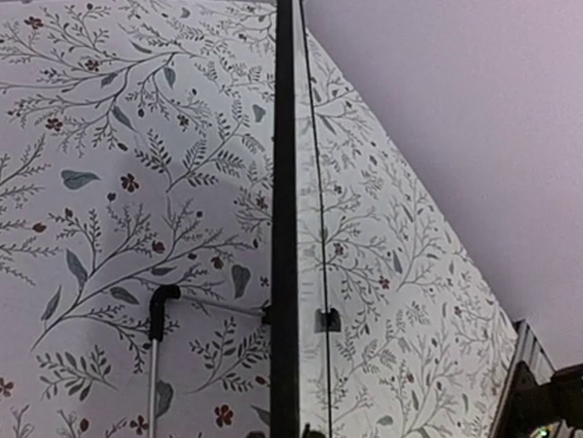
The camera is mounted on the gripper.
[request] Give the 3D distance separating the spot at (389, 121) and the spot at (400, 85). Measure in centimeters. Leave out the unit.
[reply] 6.7
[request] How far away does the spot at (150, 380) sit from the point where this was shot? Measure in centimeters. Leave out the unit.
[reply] 30.4
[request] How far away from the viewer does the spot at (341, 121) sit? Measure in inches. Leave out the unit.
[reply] 26.2
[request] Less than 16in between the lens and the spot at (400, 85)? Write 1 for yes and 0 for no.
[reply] 0
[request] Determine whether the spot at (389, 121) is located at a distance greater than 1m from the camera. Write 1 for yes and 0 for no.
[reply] 0
